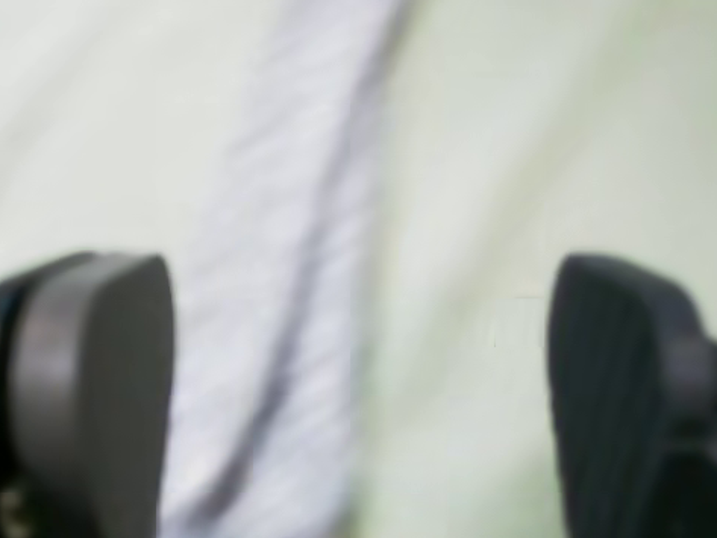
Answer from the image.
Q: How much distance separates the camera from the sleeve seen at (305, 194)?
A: 0.237m
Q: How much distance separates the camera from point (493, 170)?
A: 0.225m
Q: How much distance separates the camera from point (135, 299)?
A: 0.094m
